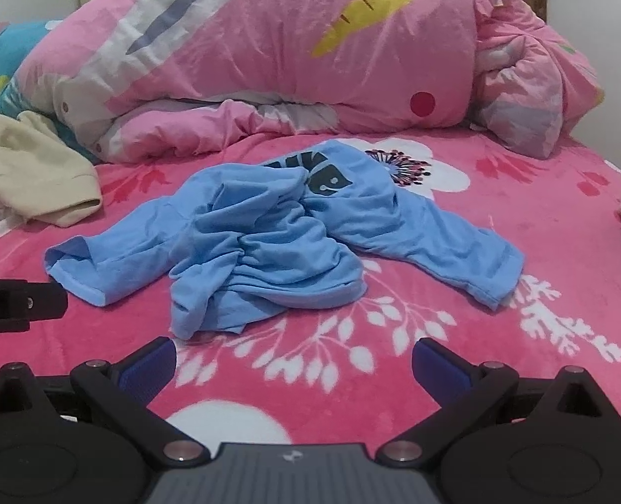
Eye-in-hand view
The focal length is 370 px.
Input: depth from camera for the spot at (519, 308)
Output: 26.5 centimetres
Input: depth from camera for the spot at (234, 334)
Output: 25.7 centimetres
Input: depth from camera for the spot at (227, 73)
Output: 56.3 centimetres
